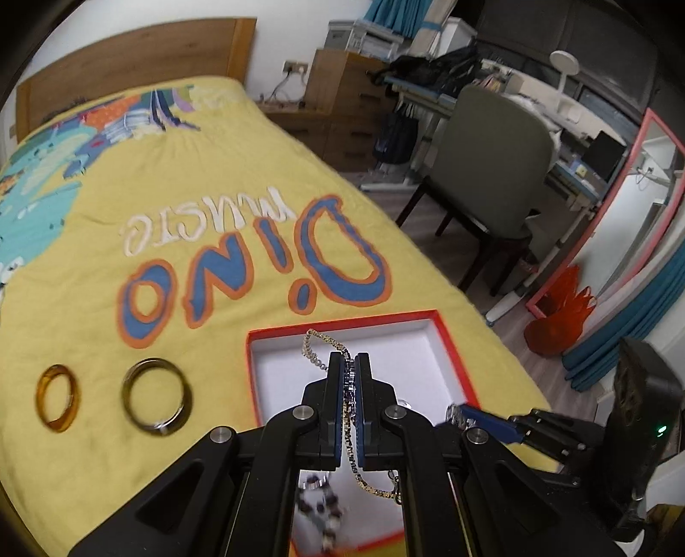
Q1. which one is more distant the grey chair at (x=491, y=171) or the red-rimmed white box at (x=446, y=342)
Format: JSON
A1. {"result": "grey chair"}

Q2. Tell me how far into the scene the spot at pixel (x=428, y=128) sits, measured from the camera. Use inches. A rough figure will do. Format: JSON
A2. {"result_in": 56}

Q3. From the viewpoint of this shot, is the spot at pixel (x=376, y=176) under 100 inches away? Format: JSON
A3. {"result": true}

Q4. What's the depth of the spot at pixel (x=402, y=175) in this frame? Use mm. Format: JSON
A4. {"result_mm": 1702}

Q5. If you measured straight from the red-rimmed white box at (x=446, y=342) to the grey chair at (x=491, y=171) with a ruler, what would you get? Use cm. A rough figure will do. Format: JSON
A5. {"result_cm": 70}

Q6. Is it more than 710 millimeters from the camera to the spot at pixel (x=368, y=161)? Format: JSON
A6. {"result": true}

